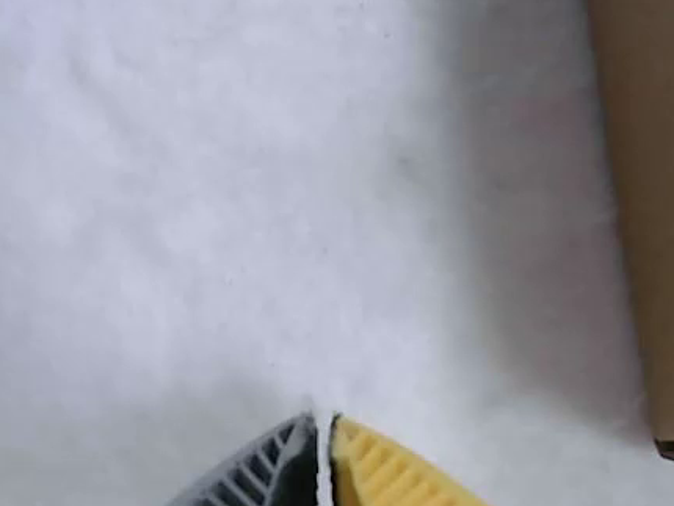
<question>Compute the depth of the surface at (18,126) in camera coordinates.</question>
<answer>Approx. 17.1 cm</answer>
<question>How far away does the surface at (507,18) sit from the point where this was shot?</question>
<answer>Approx. 17.4 cm</answer>
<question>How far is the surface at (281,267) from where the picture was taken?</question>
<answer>Approx. 16.4 cm</answer>
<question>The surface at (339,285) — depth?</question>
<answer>Approx. 16.3 cm</answer>
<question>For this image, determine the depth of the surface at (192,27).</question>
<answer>Approx. 17.6 cm</answer>
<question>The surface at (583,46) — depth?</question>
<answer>Approx. 17.3 cm</answer>
